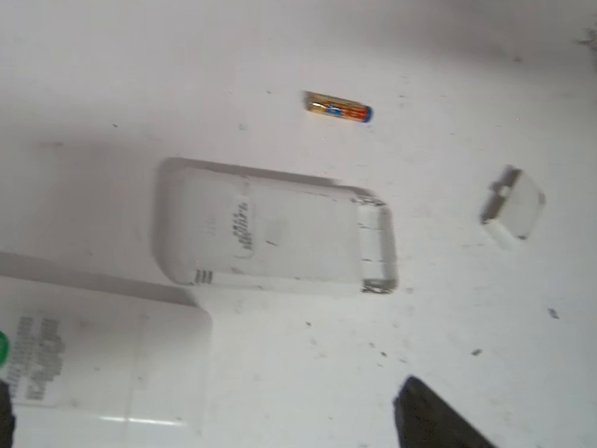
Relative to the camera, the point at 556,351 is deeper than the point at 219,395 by 4.5 inches.
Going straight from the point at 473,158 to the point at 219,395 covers 9.0 inches.
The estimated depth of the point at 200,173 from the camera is 7.8 inches.
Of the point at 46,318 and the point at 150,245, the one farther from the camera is the point at 150,245.
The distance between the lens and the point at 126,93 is 7.8 inches.
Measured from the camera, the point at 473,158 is 12.5 inches away.
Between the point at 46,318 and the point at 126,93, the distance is 4.5 inches.
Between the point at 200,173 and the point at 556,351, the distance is 10.1 inches.
